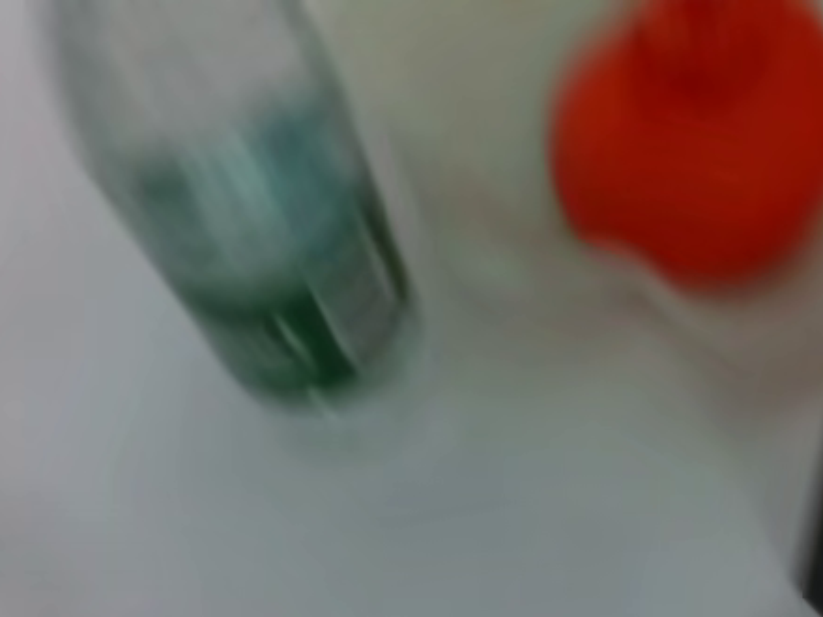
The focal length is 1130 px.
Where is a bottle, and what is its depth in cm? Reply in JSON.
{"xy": [206, 103], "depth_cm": 22.6}
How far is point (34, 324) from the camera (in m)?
0.383
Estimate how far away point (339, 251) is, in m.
0.260
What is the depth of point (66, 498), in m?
0.354
